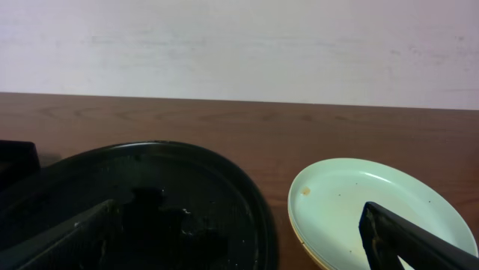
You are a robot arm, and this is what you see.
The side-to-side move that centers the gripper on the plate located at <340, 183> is fourteen centimetres right.
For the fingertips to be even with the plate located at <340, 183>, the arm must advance twenty-one centimetres.
